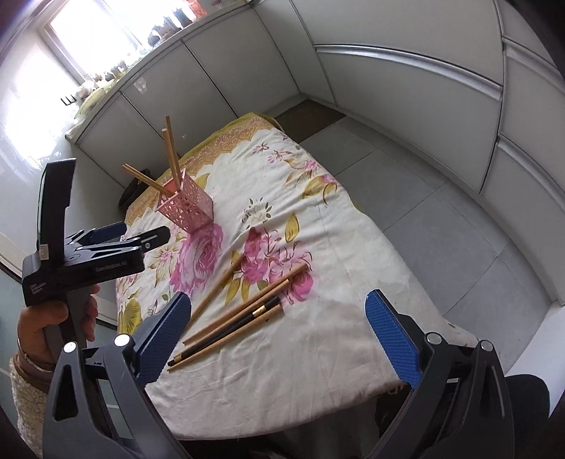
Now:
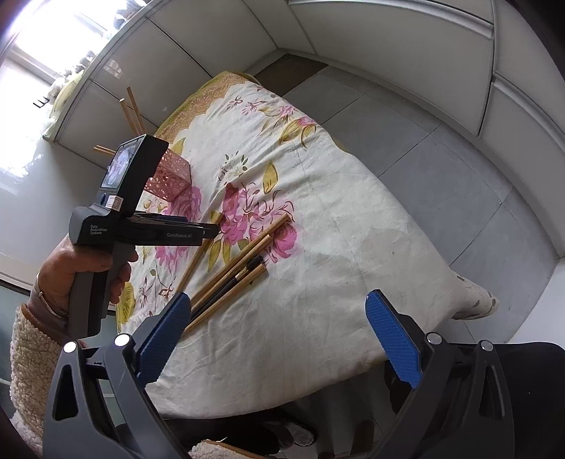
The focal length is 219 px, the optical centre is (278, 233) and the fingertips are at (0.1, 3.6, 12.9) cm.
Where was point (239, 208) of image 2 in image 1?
[260, 251]
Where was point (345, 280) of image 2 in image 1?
[352, 323]
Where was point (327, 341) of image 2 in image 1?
[333, 374]
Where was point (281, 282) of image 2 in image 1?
[295, 322]
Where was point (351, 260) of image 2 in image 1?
[359, 307]
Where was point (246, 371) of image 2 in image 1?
[253, 398]
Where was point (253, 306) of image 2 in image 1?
[267, 340]
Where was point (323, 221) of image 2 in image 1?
[338, 272]
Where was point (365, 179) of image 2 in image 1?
[376, 239]
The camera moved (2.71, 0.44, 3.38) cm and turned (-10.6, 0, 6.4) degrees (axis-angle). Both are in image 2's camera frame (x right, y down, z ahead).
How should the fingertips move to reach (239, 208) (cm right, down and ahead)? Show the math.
Same point in image 1: (260, 251)
Lens distortion: small
With the camera's turn undone = (260, 251) rotated by (10.6, 0, -6.4) degrees = (260, 212)
Disparity in x = 260 - 239 = 21 px
Pixels from centre = 260 - 278 = -18 px
Depth = (focal length * move right - pixels from centre * move ahead) / disparity = (219 * 2.71 - (-18) * 3.38) / 21 = (593.49 - (-60.84)) / 21 = 654.33 / 21 = 31.2 cm
Right of the camera ≈ -5.8 cm
Down from the camera ≈ -3.7 cm
Offset = (right, down, depth) - fingertips = (-5.8, -3.7, 31.2) - (0.1, 3.6, 12.9) = (-5.9, -7.3, 18.3) cm
Between the fingers? no
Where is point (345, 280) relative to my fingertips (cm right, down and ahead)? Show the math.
Same point in image 1: (352, 323)
Lens distortion: too large to triangulate
Estimated depth ≈ 20.0 cm
Right of the camera ≈ 6.4 cm
Down from the camera ≈ 4.5 cm
Offset = (right, down, depth) - fingertips = (6.4, 4.5, 20.0) - (0.1, 3.6, 12.9) = (6.3, 0.9, 7.1) cm
Between the fingers? no
